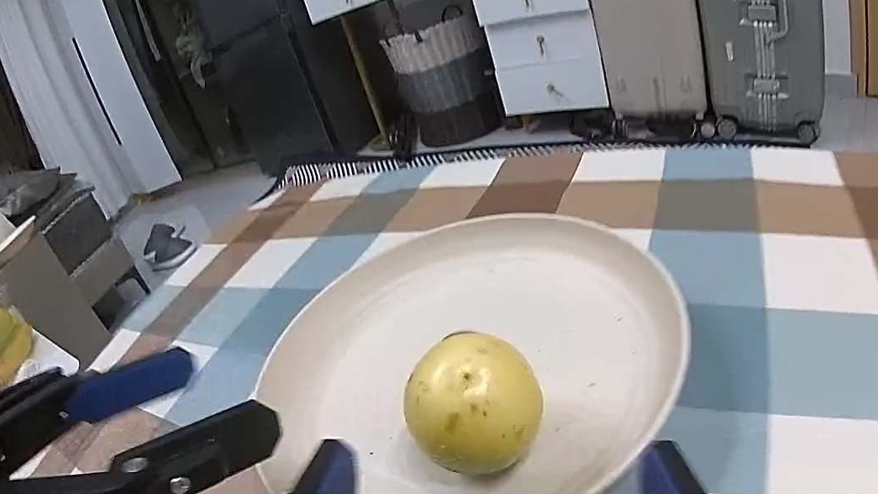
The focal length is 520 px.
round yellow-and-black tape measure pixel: round yellow-and-black tape measure not found
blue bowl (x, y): can't see any blue bowl
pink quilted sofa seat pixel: no pink quilted sofa seat in view
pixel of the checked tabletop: (853, 327)
